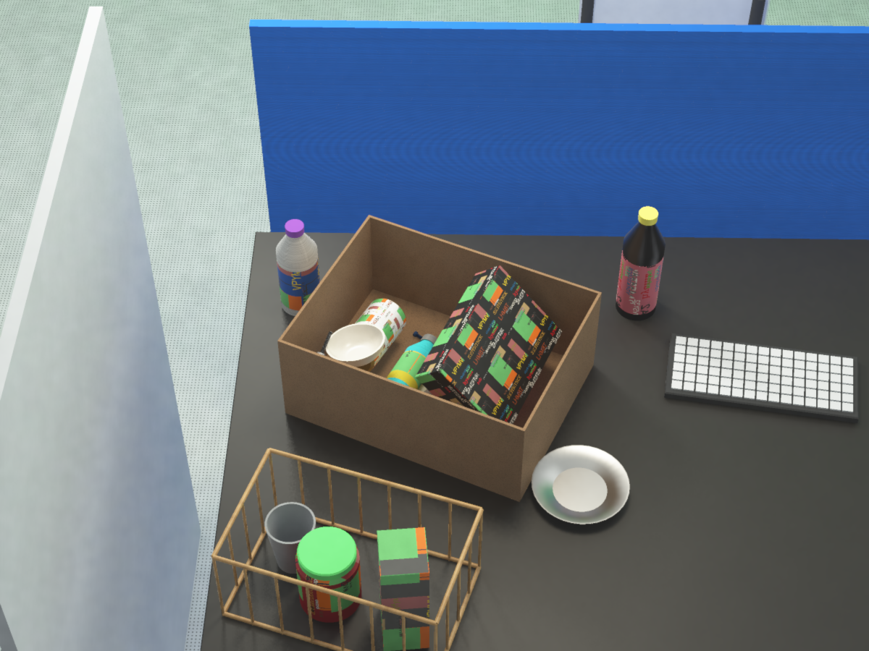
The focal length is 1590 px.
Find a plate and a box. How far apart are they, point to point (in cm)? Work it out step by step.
Plate: pixel (580, 484), depth ≈ 239.4 cm
Box: pixel (490, 348), depth ≈ 238.6 cm
Gap in the image plane ≈ 24.6 cm
Depth gap = 239.4 − 238.6 = 0.8 cm
Total distance = √(gap in the image plane² + depth gap²) = √(24.6² + 0.8²) = 24.6 cm
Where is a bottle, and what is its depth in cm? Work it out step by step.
Pixel: (296, 267)
Edge pixels: (277, 269), (318, 265)
Size in the image = √((318 − 277)² + (269 − 265)²) = 41 px
True size ≈ 6.6 cm
Distance = focal length × true size ÷ size in the image = 1590 × 6.6 ÷ 41 = 256.0 cm
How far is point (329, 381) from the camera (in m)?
2.380
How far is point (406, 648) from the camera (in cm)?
220.4
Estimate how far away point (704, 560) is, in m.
2.308
